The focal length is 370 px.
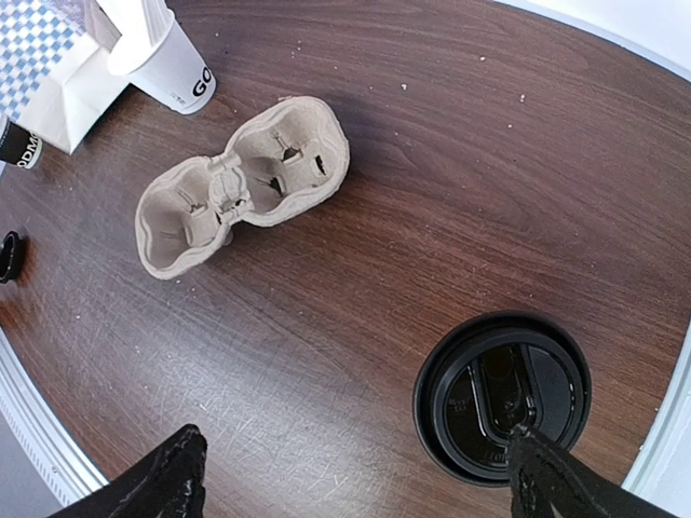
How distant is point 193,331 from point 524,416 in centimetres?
29.1

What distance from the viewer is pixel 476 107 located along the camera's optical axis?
0.301m

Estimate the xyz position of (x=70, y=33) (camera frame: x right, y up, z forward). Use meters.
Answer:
(-0.341, 0.271, 0.296)

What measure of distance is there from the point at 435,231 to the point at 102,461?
45.5 cm

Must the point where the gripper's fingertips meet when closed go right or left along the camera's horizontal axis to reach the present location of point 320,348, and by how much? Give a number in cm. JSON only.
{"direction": "left", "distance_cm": 2.7}

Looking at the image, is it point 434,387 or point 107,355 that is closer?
point 434,387

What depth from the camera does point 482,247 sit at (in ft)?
0.908

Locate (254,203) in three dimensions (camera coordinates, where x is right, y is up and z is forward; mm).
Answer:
(-81, 44, 298)

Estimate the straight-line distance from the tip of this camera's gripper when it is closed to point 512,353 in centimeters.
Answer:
8.9

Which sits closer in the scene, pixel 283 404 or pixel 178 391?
pixel 283 404

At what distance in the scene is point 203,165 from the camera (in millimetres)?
310

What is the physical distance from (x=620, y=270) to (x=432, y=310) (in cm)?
16.4

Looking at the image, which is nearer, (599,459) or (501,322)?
(501,322)

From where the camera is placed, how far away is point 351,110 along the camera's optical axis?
330 millimetres

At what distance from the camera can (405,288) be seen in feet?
0.935

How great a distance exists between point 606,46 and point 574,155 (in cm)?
15.8

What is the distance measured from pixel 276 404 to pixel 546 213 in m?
0.275

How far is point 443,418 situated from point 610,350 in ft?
0.612

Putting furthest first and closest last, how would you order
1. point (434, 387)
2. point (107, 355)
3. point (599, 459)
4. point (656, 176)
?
1. point (107, 355)
2. point (656, 176)
3. point (599, 459)
4. point (434, 387)

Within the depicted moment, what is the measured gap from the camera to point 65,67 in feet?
1.059

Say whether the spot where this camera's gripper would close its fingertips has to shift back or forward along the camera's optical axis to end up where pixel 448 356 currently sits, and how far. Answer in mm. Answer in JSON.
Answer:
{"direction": "forward", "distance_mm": 67}

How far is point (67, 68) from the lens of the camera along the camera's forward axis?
12.85 inches

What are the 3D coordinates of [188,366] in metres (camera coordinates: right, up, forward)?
(-0.155, -0.105, 0.317)

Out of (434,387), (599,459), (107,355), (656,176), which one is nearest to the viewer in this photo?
(434,387)

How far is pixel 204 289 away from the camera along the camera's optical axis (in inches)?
12.93

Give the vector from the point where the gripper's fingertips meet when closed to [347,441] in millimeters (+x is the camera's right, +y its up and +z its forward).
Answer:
(-5, -95, 178)

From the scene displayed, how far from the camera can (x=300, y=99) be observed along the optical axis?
0.963 ft
